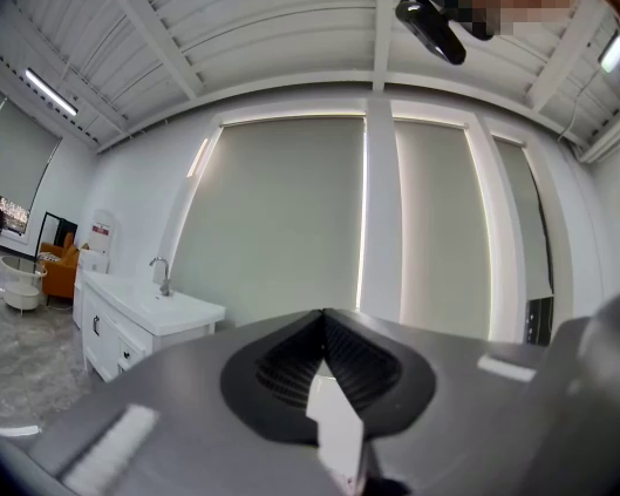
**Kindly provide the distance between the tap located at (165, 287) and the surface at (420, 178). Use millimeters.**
2024

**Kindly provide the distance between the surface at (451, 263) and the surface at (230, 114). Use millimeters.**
2385

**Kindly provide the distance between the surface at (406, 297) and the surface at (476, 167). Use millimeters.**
1269

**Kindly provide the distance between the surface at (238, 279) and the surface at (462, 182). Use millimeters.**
1865

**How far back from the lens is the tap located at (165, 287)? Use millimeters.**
1064

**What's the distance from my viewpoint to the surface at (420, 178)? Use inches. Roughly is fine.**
44

